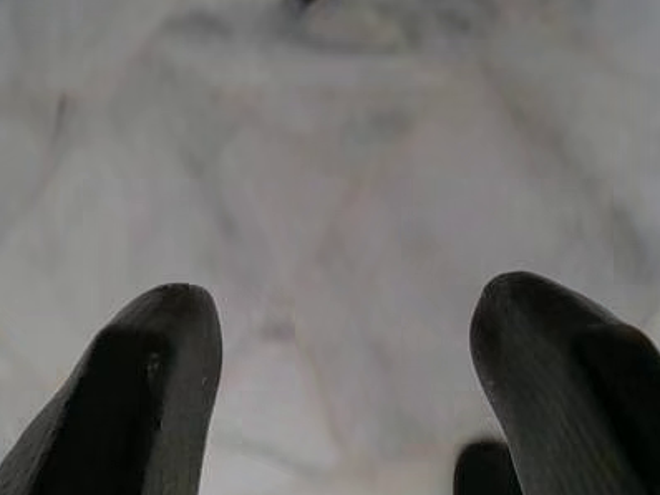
<question>How far is the point at x=181, y=293 from where the picture was taken in centimeters?</question>
<answer>9.4</answer>
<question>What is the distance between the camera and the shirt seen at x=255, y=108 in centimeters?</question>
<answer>Not in frame</answer>
<question>how far is the floor seen at x=312, y=143 from the point at x=627, y=37 in real life
Measure in centimeters.</question>
<answer>39.6</answer>
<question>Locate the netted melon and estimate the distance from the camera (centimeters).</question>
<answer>No netted melon in view</answer>
